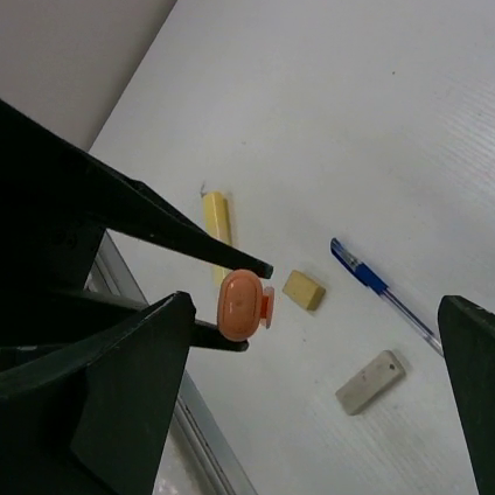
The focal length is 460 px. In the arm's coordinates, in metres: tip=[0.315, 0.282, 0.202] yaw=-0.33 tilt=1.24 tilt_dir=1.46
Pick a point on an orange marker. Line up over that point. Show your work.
Orange marker: pixel (245, 302)
Going straight down, the gripper lands at: (483, 348)
Gap right in the image ≈ -0.024 m
Gap up in the image ≈ 0.003 m
Image right, in the arm's axes = (cos(yaw), sin(yaw)) = (cos(-0.33), sin(-0.33)) = (0.946, -0.324)
Image up, in the arm's axes = (-sin(yaw), cos(yaw)) = (0.324, 0.946)
Move = gap right × image right + gap up × image up = -0.024 × (0.946, -0.324) + 0.003 × (0.324, 0.946) = (-0.022, 0.011) m
Target = tip + move = (0.315, 0.282) + (-0.022, 0.011) = (0.293, 0.293) m
Distance to move = √((-0.022)² + 0.011²) = 0.025 m
Already lined up (within 0.02 m)? 0.025 ≥ 0.02, so no
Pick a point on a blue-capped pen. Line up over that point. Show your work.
Blue-capped pen: pixel (365, 276)
Going straight down, the gripper lands at: (483, 348)
Gap right in the image ≈ -0.080 m
Gap up in the image ≈ 0.059 m
Image right, in the arm's axes = (cos(yaw), sin(yaw)) = (cos(-0.33), sin(-0.33)) = (0.946, -0.324)
Image up, in the arm's axes = (-sin(yaw), cos(yaw)) = (0.324, 0.946)
Move = gap right × image right + gap up × image up = -0.080 × (0.946, -0.324) + 0.059 × (0.324, 0.946) = (-0.057, 0.082) m
Target = tip + move = (0.315, 0.282) + (-0.057, 0.082) = (0.258, 0.364) m
Distance to move = √((-0.057)² + 0.082²) = 0.100 m
Already lined up (within 0.02 m)? 0.100 ≥ 0.02, so no
